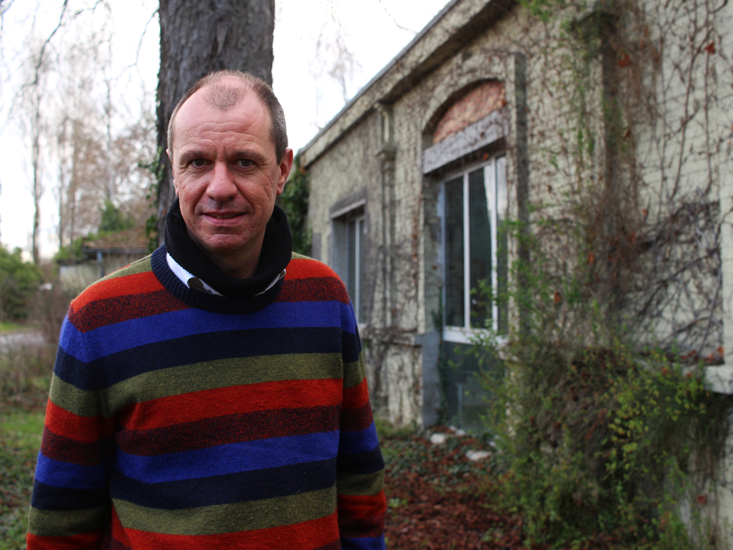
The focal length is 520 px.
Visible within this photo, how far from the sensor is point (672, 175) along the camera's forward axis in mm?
3394

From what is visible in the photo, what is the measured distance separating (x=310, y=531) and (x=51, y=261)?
36320 mm

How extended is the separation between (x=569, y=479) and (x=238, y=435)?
9.01 ft

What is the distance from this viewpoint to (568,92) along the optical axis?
13.1 ft

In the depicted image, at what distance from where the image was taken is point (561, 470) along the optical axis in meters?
3.34

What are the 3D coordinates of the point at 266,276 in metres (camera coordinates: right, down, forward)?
(-0.26, 0.00, 1.33)

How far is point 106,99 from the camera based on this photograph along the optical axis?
15.3ft

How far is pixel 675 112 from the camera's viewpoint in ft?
11.1

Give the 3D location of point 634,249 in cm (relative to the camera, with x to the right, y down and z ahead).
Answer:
(180, -17, 357)

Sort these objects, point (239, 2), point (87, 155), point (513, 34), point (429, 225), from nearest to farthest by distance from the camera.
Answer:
point (239, 2)
point (513, 34)
point (429, 225)
point (87, 155)

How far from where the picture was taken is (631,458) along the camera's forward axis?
9.99ft

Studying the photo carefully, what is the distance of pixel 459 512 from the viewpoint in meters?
4.06

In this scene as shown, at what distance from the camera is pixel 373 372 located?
737 centimetres

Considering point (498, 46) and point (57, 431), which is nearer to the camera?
point (57, 431)

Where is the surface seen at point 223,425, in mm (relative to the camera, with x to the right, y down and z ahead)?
(-344, 360, 1250)

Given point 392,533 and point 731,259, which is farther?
point 392,533

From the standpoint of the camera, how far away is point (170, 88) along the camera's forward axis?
2806 mm

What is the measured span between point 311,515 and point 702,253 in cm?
299

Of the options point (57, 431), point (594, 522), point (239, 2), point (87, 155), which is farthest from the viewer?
point (87, 155)

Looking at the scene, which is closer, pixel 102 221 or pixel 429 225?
pixel 429 225

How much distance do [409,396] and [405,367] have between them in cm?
37

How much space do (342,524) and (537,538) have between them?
8.20 feet

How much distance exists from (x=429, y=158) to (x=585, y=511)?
393cm
